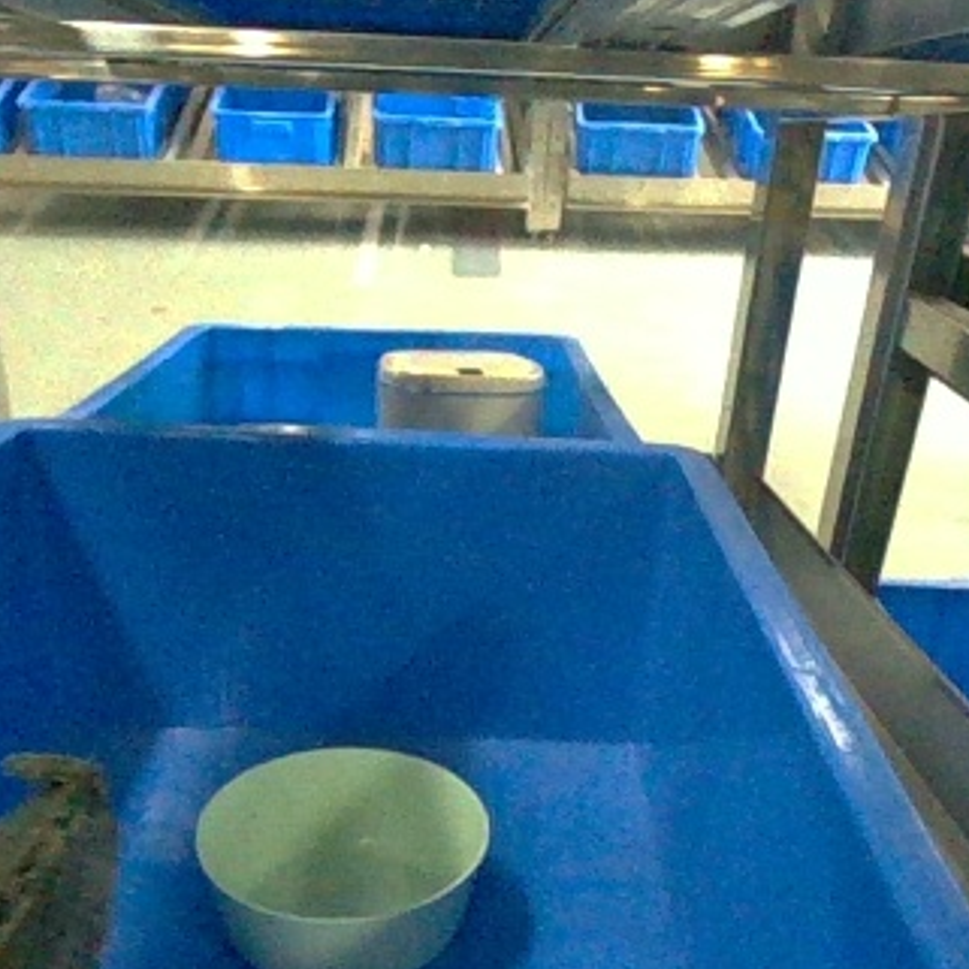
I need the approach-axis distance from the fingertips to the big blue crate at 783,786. roughly 0.218 meters
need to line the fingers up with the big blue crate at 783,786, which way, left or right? right
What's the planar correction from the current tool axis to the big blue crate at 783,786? right: 0.076 meters / down: 0.187 meters
